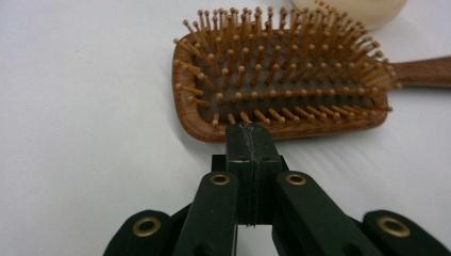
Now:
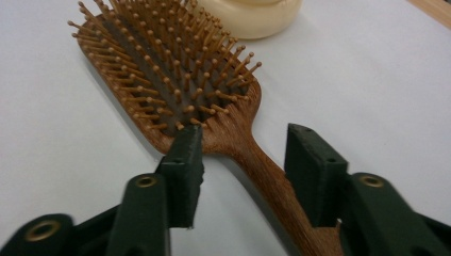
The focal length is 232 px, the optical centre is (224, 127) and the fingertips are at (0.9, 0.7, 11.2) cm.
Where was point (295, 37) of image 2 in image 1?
[395, 33]
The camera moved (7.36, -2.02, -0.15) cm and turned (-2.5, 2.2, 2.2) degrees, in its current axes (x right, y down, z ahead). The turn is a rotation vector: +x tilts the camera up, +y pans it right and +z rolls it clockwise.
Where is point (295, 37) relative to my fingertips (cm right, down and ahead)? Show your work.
In image 1: (395, 33)
Lens distortion: small
Without the rotation = (395, 33) rotated by (2.5, -2.2, -2.2) degrees = (381, 17)
Shift in x = 381 - 295 = 86 px
Pixels from centre = 381 - 224 = 157 px
Depth = (focal length · move right - pixels from centre · move ahead) / shift = (232 · 7.36 - 157 · (-0.15)) / 86 = (1707.52 - (-23.55)) / 86 = 1731.07 / 86 = 20.1 cm
Right of the camera = (x - centre x) · depth / focal length = (295 - 224) · 20.1 / 232 = 6.2 cm
Down from the camera = (y - centre y) · depth / focal length = (37 - 127) · 20.1 / 232 = -7.8 cm
Offset = (right, down, depth) - fingertips = (6.2, -7.8, 20.1) - (0.9, 0.7, 11.2) = (5.3, -8.5, 8.9) cm
Is that point where the fingertips would close? no
